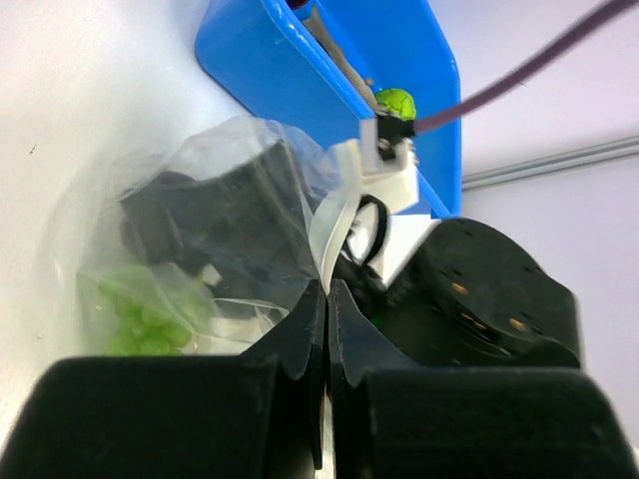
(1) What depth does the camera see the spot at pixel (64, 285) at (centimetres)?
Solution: 25 cm
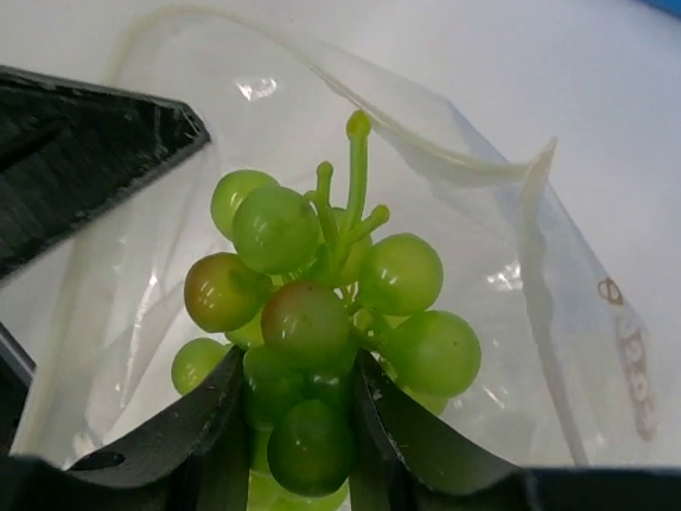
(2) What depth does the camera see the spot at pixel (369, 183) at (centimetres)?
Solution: 34 cm
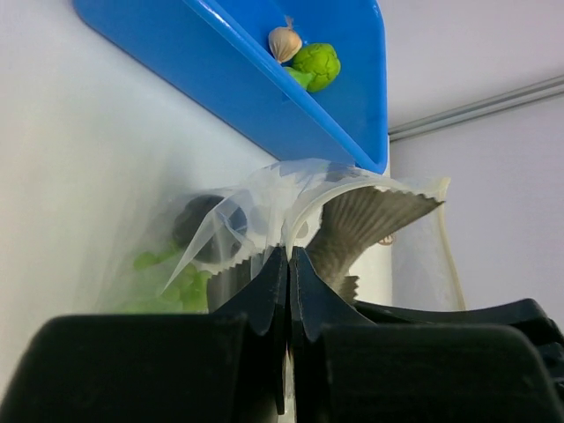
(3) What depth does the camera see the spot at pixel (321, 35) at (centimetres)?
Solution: 57 cm
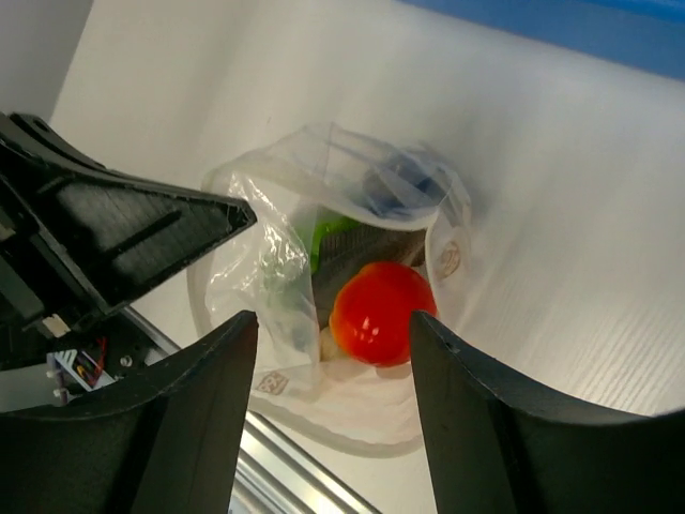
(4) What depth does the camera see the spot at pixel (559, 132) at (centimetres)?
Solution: 33 cm
